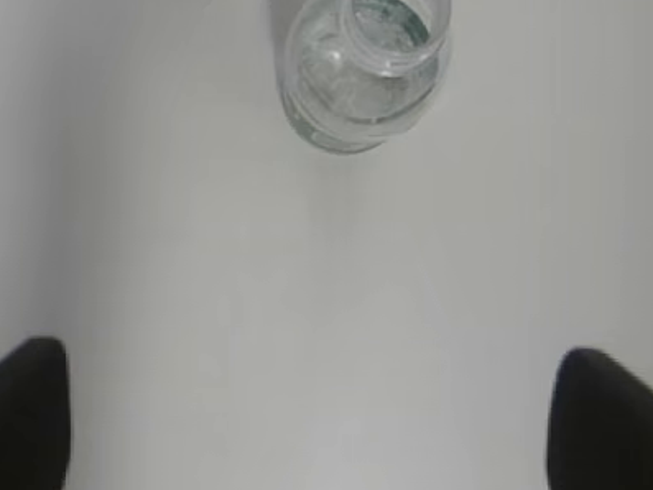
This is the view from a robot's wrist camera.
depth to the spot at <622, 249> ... 40 cm
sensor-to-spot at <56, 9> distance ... 39 cm
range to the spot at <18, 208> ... 38 cm
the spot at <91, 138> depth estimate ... 39 cm
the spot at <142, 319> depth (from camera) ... 39 cm
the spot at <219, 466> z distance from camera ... 39 cm
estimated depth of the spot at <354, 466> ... 39 cm
